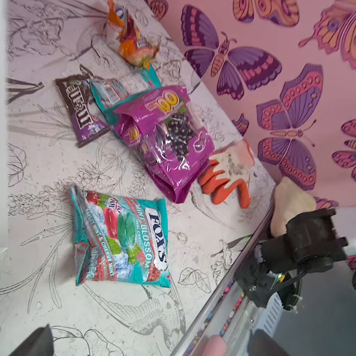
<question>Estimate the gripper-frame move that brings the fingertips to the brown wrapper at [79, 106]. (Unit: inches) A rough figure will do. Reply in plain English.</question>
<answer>In the end effector's own frame, reaching the brown wrapper at [79, 106] takes a move of 4 in to the left, 2 in up and 13 in forward.</answer>
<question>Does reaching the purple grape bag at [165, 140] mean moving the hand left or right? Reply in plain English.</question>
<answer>The purple grape bag at [165, 140] is positioned to the gripper's right.</answer>
